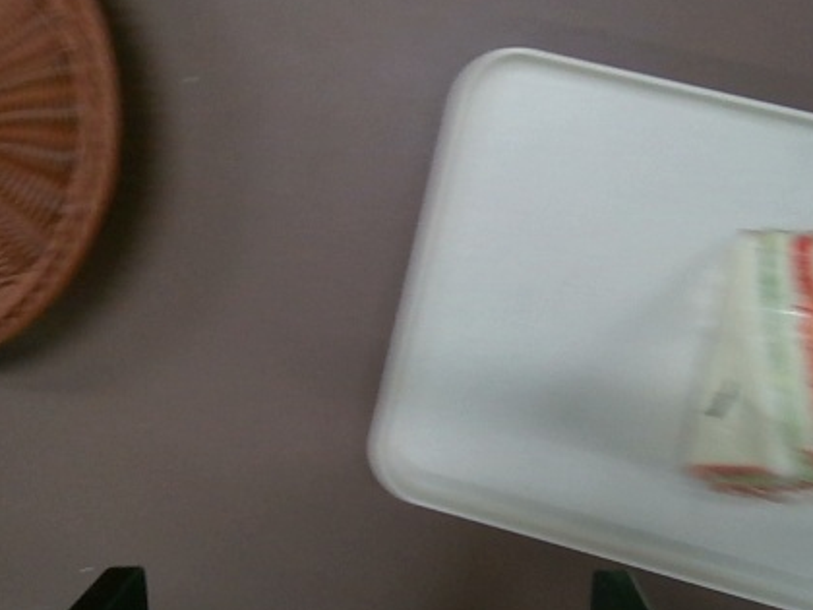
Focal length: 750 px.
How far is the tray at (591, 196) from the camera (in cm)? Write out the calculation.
Physical span ~ 26.9 cm
Opposite edges: (691, 582), (799, 112)
Span in pixels = sqrt((799 - 691)**2 + (582 - 112)**2) = 482 px
Depth = focal length * physical span / span in pixels = 750 * 26.9 / 482 = 41.9 cm
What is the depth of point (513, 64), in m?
0.409
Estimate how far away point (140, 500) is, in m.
0.487
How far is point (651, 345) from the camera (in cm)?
42.1
